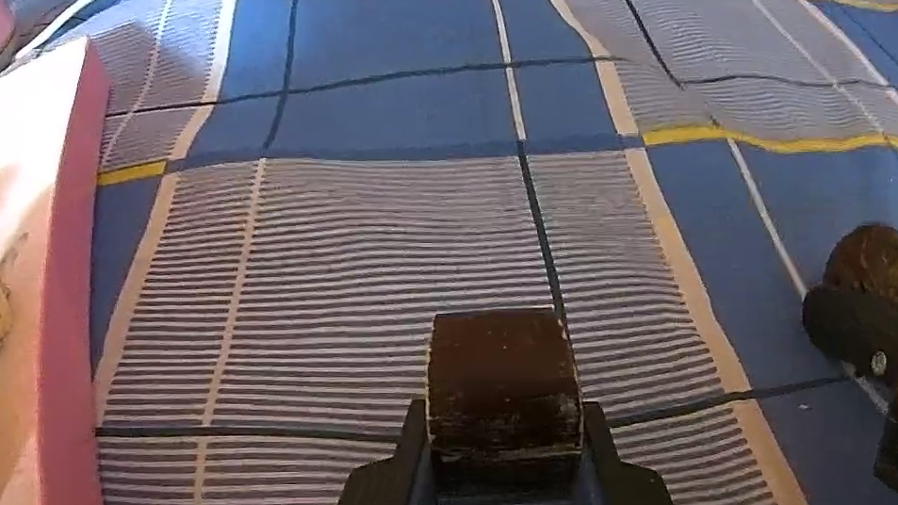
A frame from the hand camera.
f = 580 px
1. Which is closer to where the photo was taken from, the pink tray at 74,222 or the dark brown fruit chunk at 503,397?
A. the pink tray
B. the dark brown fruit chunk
B. the dark brown fruit chunk
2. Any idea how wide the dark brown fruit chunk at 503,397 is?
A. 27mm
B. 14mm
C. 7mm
A. 27mm
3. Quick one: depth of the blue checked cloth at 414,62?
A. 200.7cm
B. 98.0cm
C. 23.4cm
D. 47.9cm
C. 23.4cm
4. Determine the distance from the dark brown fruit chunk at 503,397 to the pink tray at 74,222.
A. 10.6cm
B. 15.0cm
B. 15.0cm
